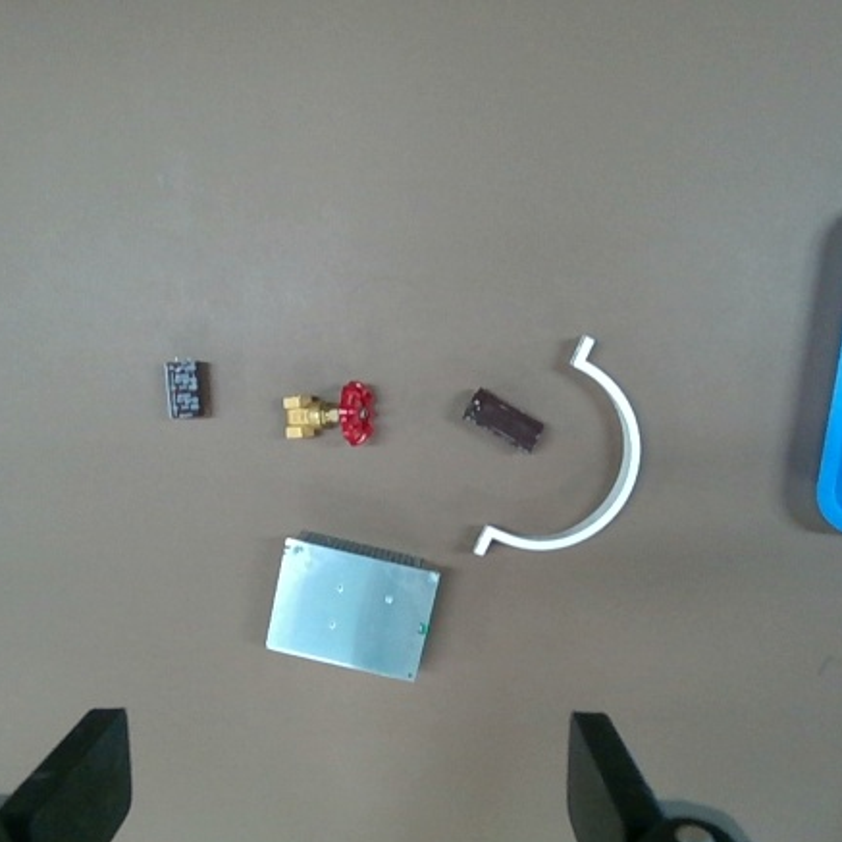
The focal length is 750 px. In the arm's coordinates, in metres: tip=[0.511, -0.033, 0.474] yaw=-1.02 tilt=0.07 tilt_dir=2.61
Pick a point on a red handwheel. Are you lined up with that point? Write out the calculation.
Red handwheel: pixel (357, 399)
Spot straight below the gripper: (417, 476)
Error right in the picture ≈ -0.046 m
Error up in the picture ≈ 0.067 m
Picture right, in the arm's axes = (cos(yaw), sin(yaw)) = (cos(-1.02), sin(-1.02)) = (0.523, -0.852)
Picture up, in the arm's axes = (-sin(yaw), cos(yaw)) = (0.852, 0.523)
Move = error right * picture right + error up * picture up = -0.046 * (0.523, -0.852) + 0.067 * (0.852, 0.523) = (0.033, 0.074) m
Goal = tip + move = (0.511, -0.033) + (0.033, 0.074) = (0.544, 0.041) m
Distance to move = sqrt(0.033^2 + 0.074^2) = 0.081 m
Lined up (within 0.02 m)? 0.081 >= 0.02, so no
